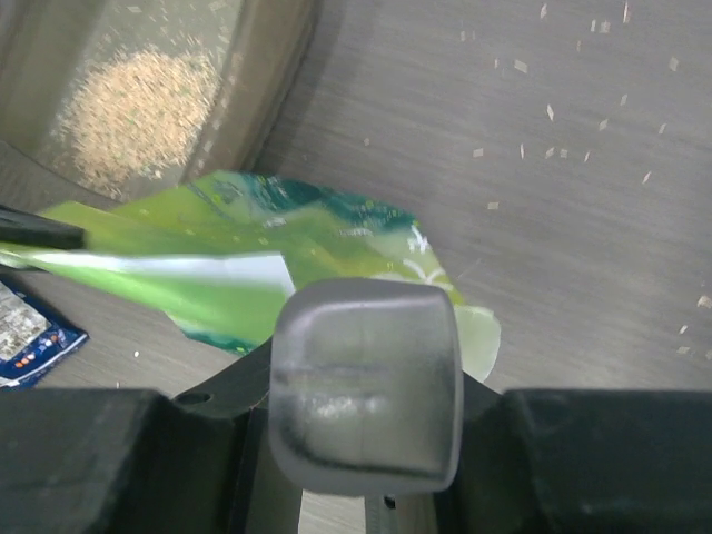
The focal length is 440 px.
[request] Estimate the camera's range to the surface at [644, 46].
[reply] 15.7 inches
[request] Compute the depth of the surface at [29, 111] in camera coordinates.
[reply] 17.2 inches
[request] what depth is the surface at [461, 267] at
[reply] 16.0 inches
